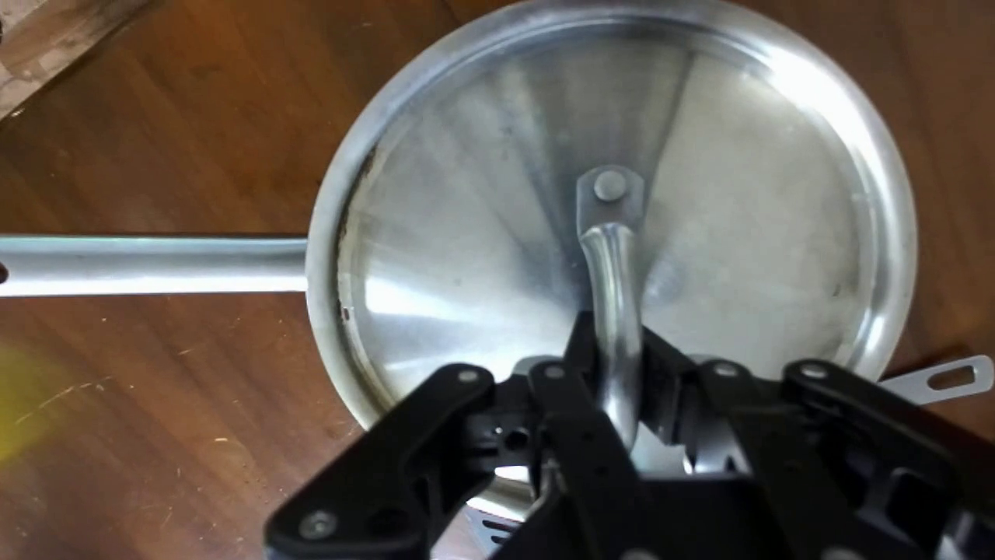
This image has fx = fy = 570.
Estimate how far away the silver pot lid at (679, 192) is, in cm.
16.4
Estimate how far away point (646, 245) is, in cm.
16.8
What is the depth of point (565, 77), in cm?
15.8
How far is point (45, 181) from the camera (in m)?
0.300
